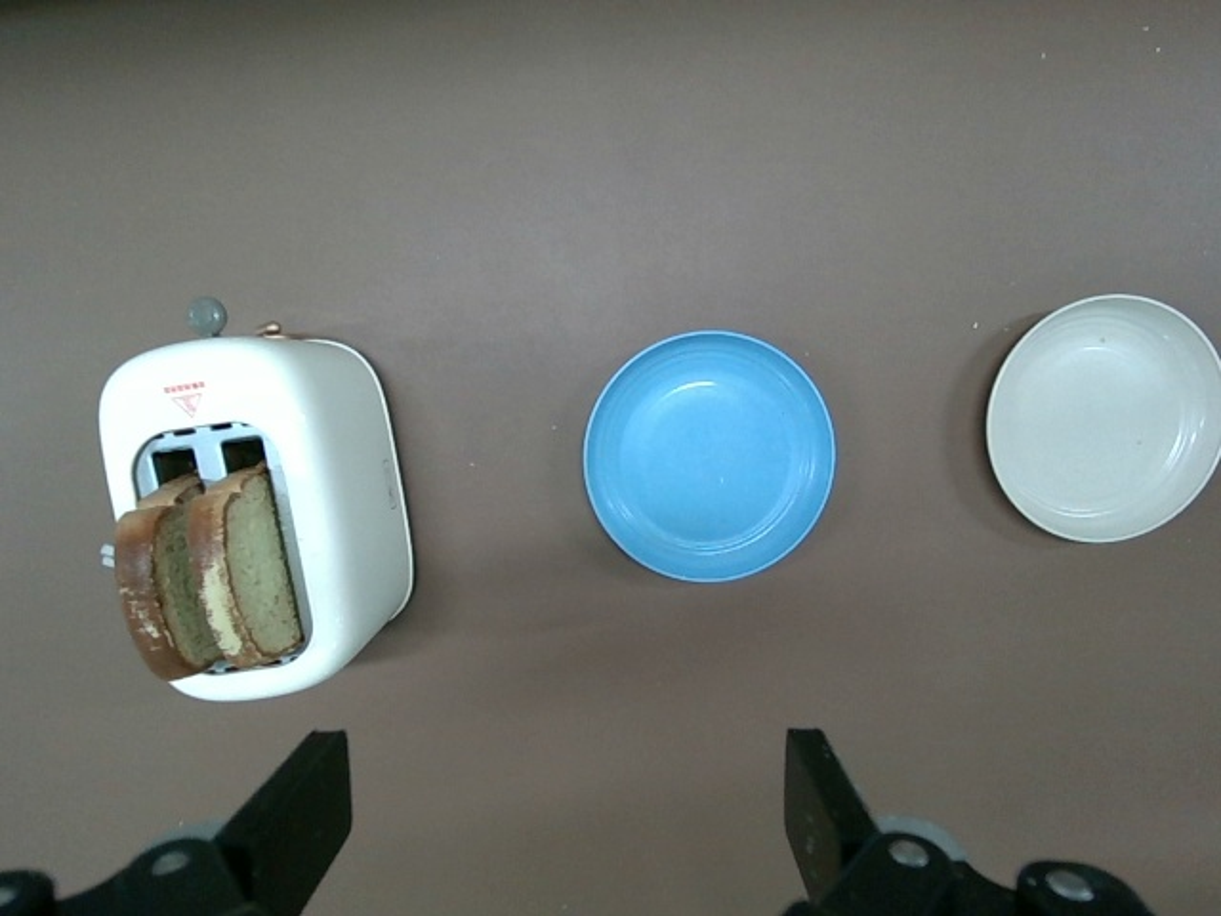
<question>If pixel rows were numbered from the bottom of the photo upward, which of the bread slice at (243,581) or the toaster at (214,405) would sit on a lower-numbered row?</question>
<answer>the bread slice</answer>
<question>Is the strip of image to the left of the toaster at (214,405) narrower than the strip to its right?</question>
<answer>yes</answer>
